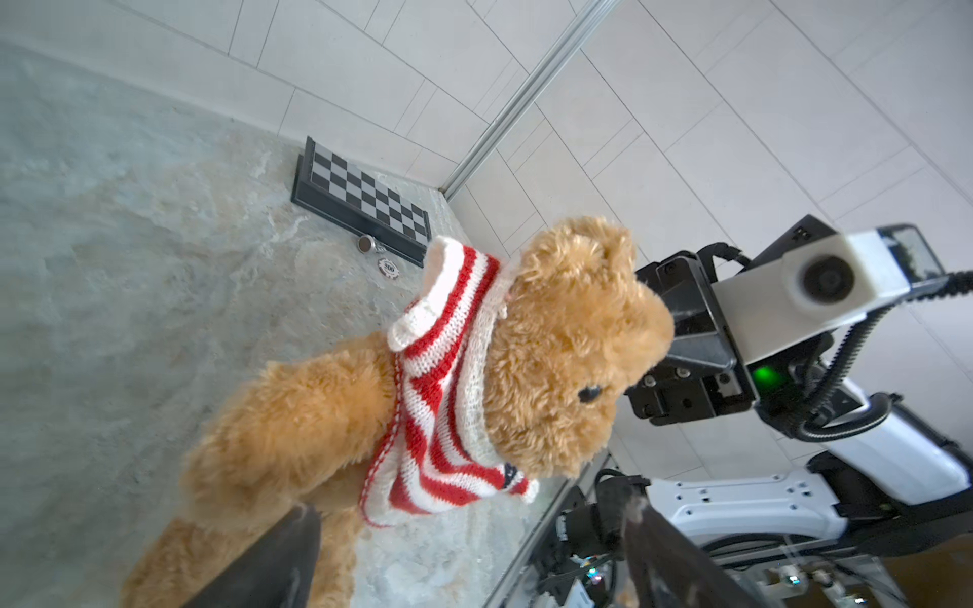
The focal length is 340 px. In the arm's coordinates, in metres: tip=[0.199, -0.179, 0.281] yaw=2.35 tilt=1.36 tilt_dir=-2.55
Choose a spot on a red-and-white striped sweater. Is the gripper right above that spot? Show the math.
Red-and-white striped sweater: at (437, 465)
Going straight down, the gripper lands: below the image
Offset right in the image ≈ 0.010 m
Offset up in the image ≈ 0.028 m
Image right, in the arm's axes = (cos(yaw), sin(yaw)) = (cos(2.35), sin(2.35)) = (-0.703, 0.711)
Image up, in the arm's axes = (-sin(yaw), cos(yaw)) = (-0.711, -0.703)
Move = offset right × image right + offset up × image up = 0.010 × (-0.703, 0.711) + 0.028 × (-0.711, -0.703) = (-0.027, -0.013) m
Goal = tip + move = (0.199, -0.179) + (-0.027, -0.013) = (0.172, -0.192) m
Distance to move = √((-0.027)² + (-0.013)²) = 0.030 m
Lined up (within 0.02 m)? 0.030 ≥ 0.02, so no
